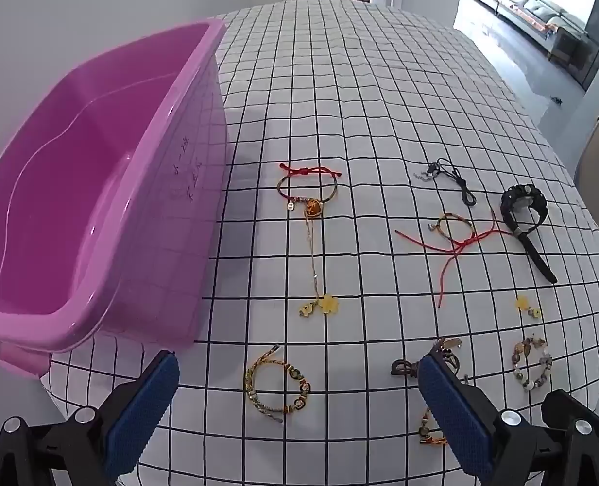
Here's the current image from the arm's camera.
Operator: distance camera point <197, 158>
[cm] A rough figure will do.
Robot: Point <197, 158> is at a depth of 25 centimetres.
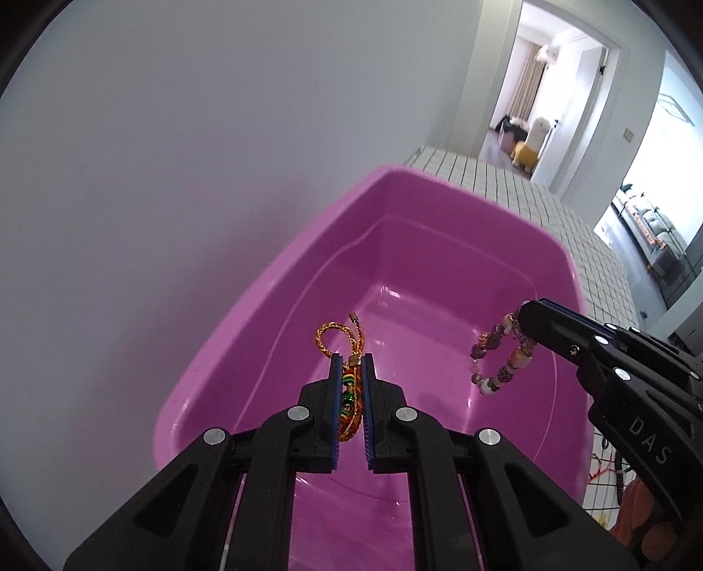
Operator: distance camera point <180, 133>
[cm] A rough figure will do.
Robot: Point <180, 133> is at a depth of 12 centimetres.
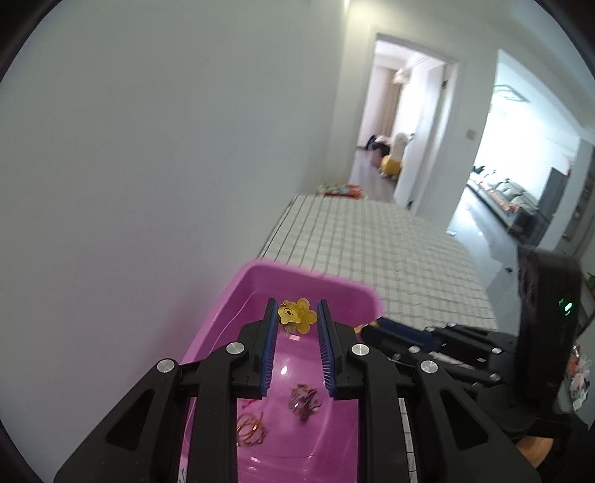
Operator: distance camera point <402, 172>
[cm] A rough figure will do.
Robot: Point <402, 172> is at a depth of 273 centimetres.
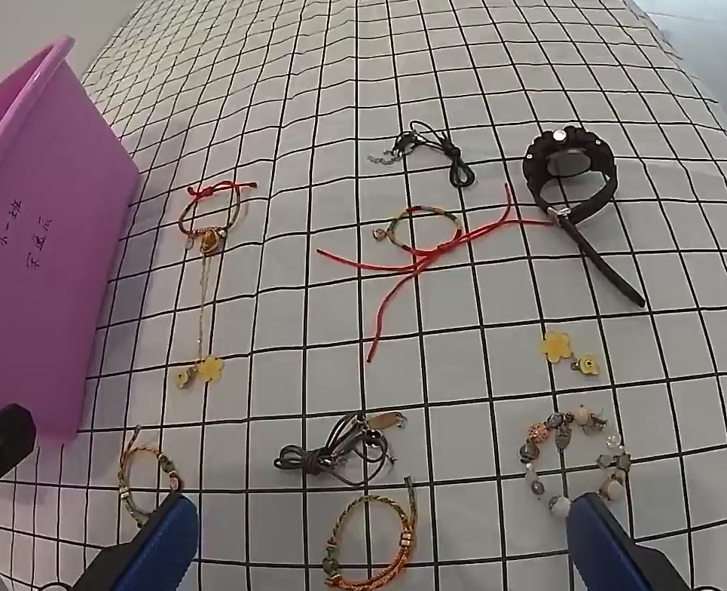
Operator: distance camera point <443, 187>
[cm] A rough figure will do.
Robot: Point <443, 187> is at a depth of 34 centimetres.
